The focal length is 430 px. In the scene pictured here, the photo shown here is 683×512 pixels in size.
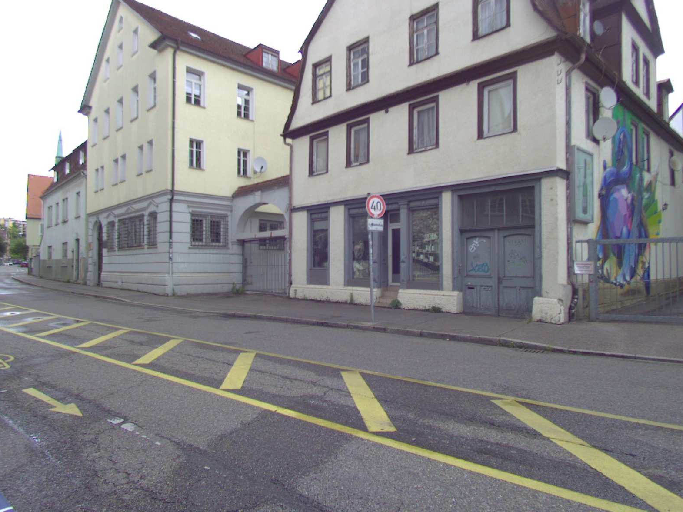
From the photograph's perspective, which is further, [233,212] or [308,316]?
[233,212]

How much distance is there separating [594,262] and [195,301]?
13.7 m

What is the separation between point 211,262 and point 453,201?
1195 centimetres

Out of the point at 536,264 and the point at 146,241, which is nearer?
the point at 536,264

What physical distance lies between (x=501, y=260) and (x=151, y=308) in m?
11.7

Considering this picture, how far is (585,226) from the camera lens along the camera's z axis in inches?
475

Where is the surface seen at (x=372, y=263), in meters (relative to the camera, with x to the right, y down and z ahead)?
(1.05, 0.25, 14.96)

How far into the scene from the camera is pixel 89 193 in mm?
25942

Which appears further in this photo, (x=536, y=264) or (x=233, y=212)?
(x=233, y=212)

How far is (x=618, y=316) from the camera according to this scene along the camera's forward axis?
10896mm

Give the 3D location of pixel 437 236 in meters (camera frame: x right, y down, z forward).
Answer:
(2.87, -0.58, 13.37)

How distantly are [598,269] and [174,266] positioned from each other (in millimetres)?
15649

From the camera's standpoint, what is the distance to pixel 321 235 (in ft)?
54.8

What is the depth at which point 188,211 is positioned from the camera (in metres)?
19.2

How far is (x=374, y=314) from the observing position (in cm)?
1264

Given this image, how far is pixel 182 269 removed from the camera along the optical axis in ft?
62.3

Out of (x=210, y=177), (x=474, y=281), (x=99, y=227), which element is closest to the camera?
(x=474, y=281)

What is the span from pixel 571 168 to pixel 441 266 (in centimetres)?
408

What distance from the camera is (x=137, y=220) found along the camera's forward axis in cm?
2102

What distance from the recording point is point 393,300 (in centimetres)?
1417

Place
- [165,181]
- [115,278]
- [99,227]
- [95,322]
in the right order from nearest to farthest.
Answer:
[95,322], [165,181], [115,278], [99,227]

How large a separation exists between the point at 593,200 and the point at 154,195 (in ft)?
55.3

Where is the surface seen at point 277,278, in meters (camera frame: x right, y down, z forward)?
(-3.41, 1.16, 22.68)
